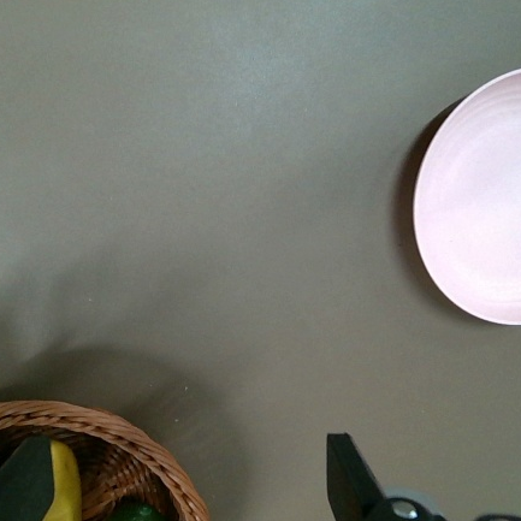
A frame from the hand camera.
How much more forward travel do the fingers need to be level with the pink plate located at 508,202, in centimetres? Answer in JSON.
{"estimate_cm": 21.7}

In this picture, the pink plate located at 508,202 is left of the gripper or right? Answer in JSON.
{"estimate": "right"}

